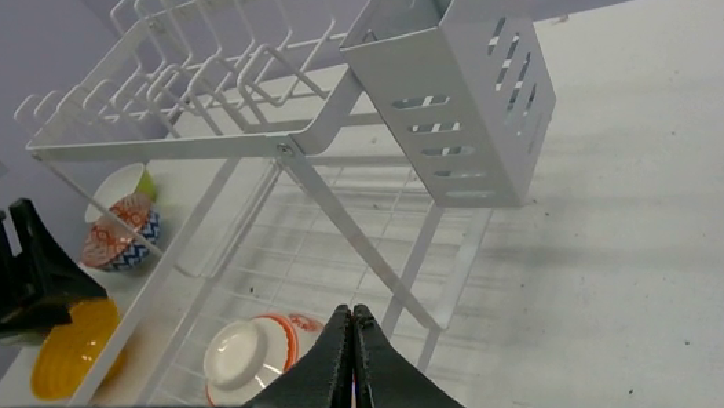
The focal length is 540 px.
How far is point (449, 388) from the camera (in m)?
0.386
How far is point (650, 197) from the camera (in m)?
0.393
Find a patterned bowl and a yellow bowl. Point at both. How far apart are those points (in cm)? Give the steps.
Patterned bowl: pixel (110, 250), depth ≈ 66.8 cm
Yellow bowl: pixel (70, 348), depth ≈ 62.3 cm
Difference across the image ≈ 11.6 cm
Depth difference = 66.8 − 62.3 = 4.5 cm
Straight-line distance = √(difference across the image² + depth difference²) = √(11.6² + 4.5²) = 12.4 cm
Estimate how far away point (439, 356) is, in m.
0.405
